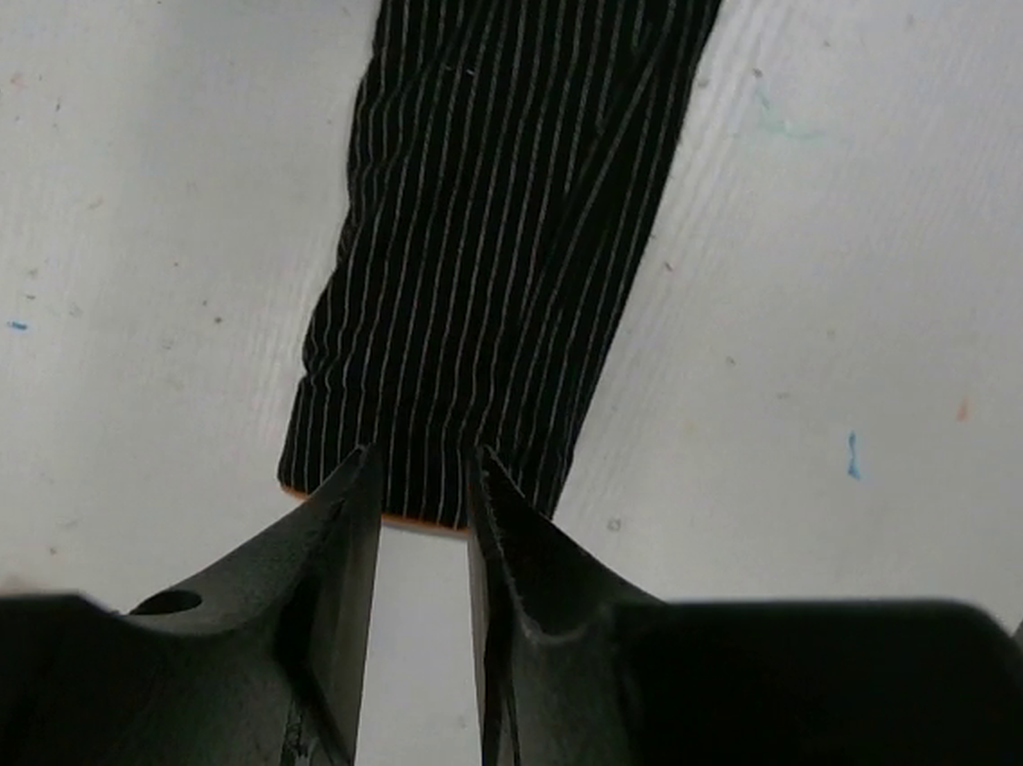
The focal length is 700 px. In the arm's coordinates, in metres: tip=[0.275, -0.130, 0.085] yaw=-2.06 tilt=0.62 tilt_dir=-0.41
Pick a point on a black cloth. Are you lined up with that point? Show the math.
Black cloth: pixel (543, 27)
Where the gripper would land, going straight down: (446, 372)
Offset right in the image ≈ 0.026 m
Offset up in the image ≈ 0.099 m
Image right, in the arm's axes = (cos(yaw), sin(yaw)) = (cos(-2.06), sin(-2.06)) = (-0.470, -0.883)
Image up, in the arm's axes = (-sin(yaw), cos(yaw)) = (0.883, -0.470)
Move = offset right * image right + offset up * image up = 0.026 * (-0.470, -0.883) + 0.099 * (0.883, -0.470) = (0.075, -0.069) m
New position = tip + move = (0.275, -0.130) + (0.075, -0.069) = (0.350, -0.199) m
Length of the move = sqrt(0.075^2 + (-0.069)^2) = 0.102 m
Lined up (within 0.02 m)? 0.102 >= 0.02, so no
